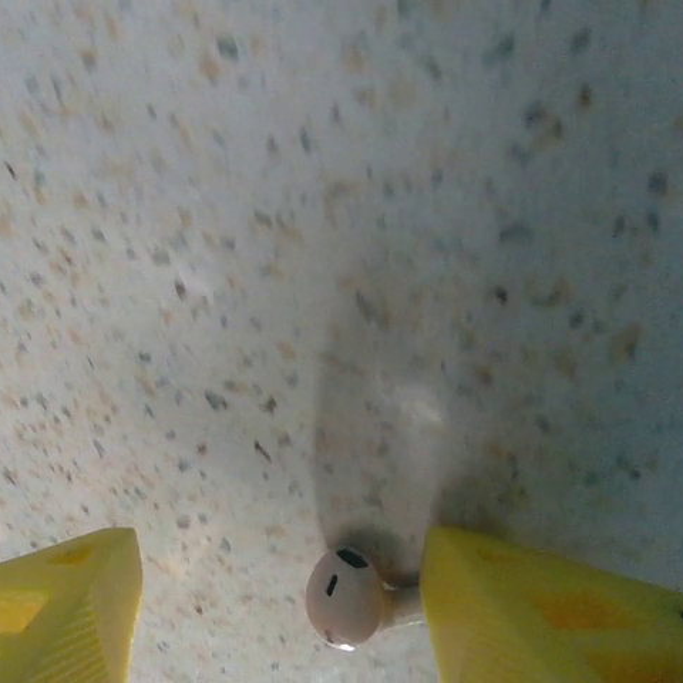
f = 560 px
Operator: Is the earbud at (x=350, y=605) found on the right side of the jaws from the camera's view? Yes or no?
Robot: Yes.
